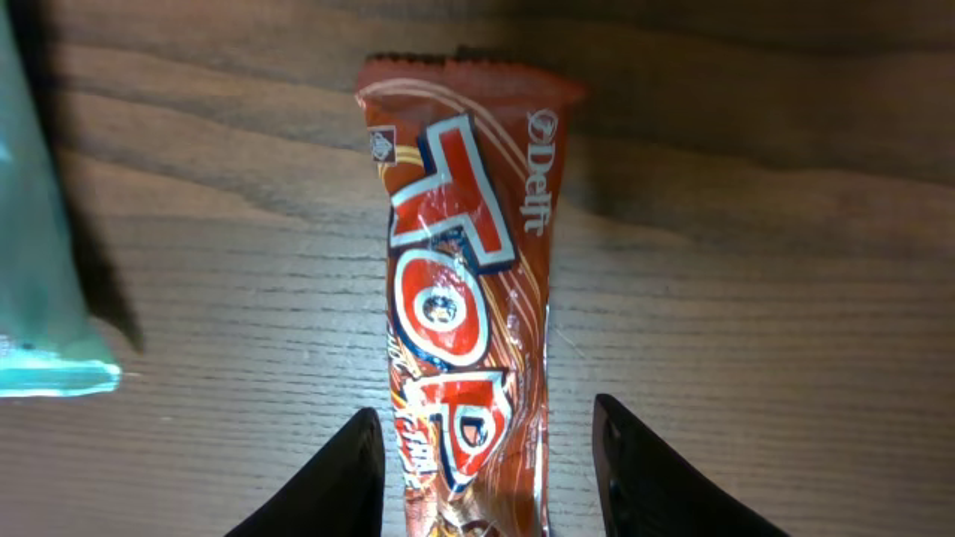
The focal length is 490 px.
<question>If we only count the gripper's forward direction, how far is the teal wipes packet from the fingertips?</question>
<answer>The teal wipes packet is 3.2 centimetres ahead.</answer>
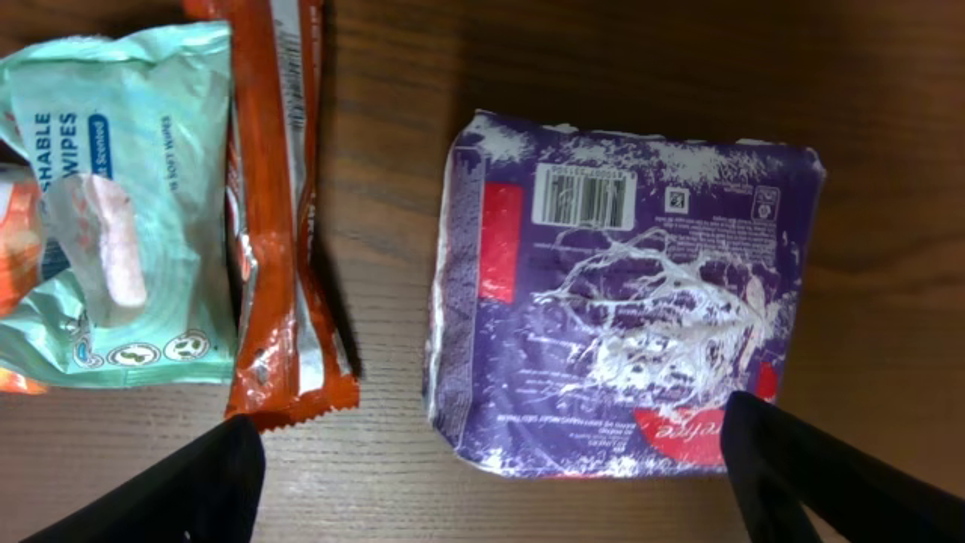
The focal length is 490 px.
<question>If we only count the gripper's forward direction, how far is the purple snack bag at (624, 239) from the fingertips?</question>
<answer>The purple snack bag is 7.3 centimetres ahead.</answer>
